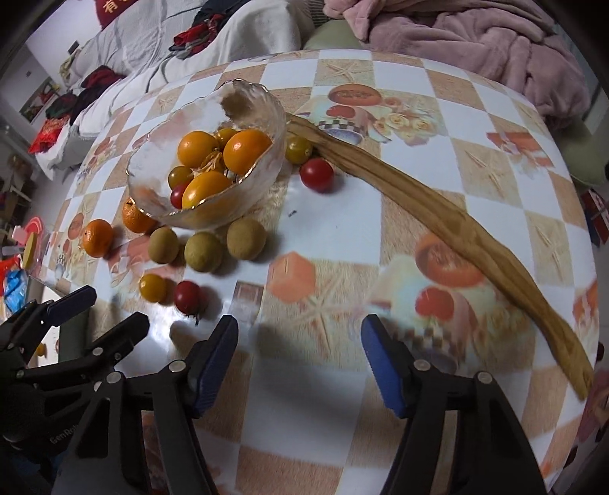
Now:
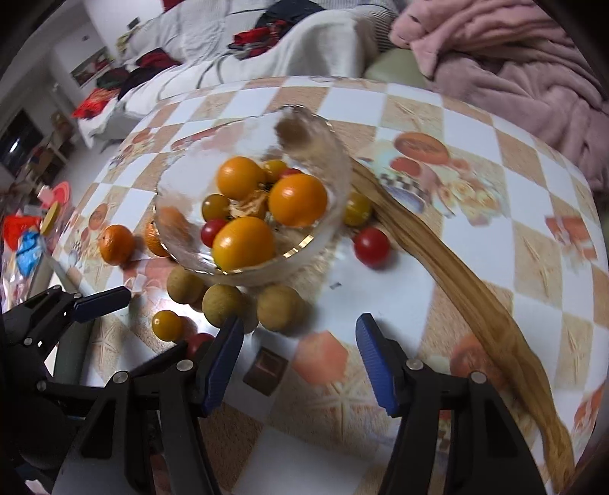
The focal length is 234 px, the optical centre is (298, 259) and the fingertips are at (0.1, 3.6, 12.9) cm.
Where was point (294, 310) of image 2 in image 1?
[257, 234]
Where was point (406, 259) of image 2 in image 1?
[351, 181]
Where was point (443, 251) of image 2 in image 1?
[383, 166]
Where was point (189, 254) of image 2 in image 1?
[164, 215]
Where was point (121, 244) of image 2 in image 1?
[102, 235]
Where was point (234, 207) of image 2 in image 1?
[196, 172]
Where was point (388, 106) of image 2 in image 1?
[321, 68]
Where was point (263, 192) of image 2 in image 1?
[218, 152]
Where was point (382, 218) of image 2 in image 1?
[323, 152]
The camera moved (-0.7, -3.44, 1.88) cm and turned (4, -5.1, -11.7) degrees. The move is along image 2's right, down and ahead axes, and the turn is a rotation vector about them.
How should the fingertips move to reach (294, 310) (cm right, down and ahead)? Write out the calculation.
Match in image 1: (257, 234)
Lens distortion: small
With the camera's turn undone = (257, 234) rotated by (-4, 5.1, 11.7) degrees = (282, 245)
Shift in y = 245 − 310 = -65 px
Pixels from centre = 245 − 259 = -14 px
Depth = (focal length × move down − pixels from centre × move ahead) / shift = (234 × (-3.44) − (-14) × 1.88) / (-65) = (-804.96 − (-26.32)) / (-65) = -778.64 / (-65) = 12.0 cm
Right of the camera = (x − centre x) × depth / focal length = (294 − 298) × 12.0 / 234 = -0.2 cm
Down from the camera = (y − centre y) × depth / focal length = (310 − 259) × 12.0 / 234 = 2.6 cm
From the fingertips = (right, down, depth) − fingertips = (-0.2, 2.6, 12.0) − (0.1, 3.6, 12.9) = (-0.3, -1.0, -0.9) cm
Between the fingers? maybe
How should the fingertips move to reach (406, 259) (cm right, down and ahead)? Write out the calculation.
Match in image 1: (351, 181)
Lens distortion: too large to triangulate
Depth ≈ 13.5 cm
Right of the camera ≈ 6.7 cm
Down from the camera ≈ 0.0 cm
From the fingertips = (right, down, depth) − fingertips = (6.7, 0.0, 13.5) − (0.1, 3.6, 12.9) = (6.6, -3.6, 0.6) cm
Between the fingers? no
